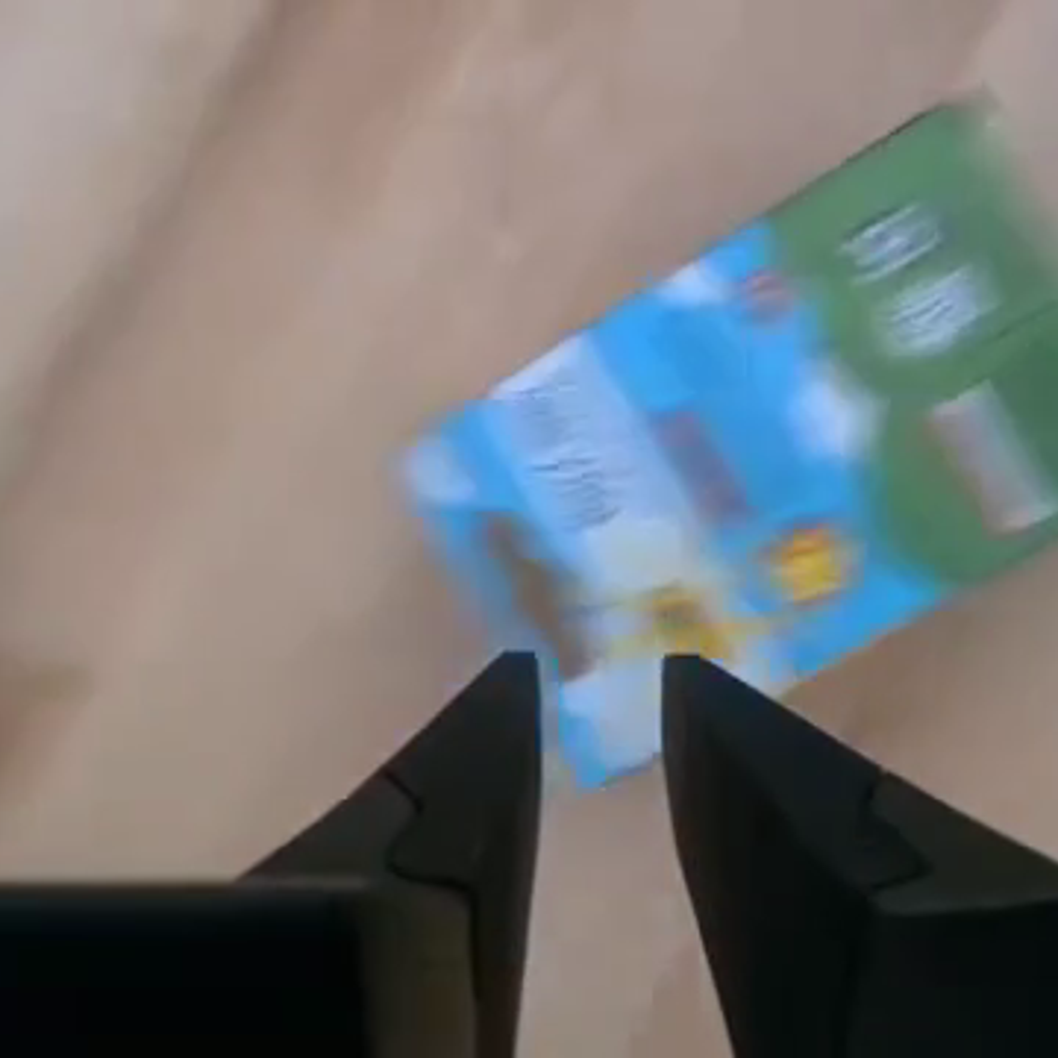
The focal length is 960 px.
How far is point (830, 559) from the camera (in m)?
0.154
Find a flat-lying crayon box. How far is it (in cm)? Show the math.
Pixel: (853, 409)
Edge pixels: (677, 271), (892, 628)
Span in the image = √((892 - 677)² + (628 - 271)²) = 417 px
Physical span ≈ 6.9 cm
Depth = focal length · physical span / span in the image = 960 · 6.9 / 417 = 15.9 cm
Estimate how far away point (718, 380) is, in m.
0.159
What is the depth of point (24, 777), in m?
0.214
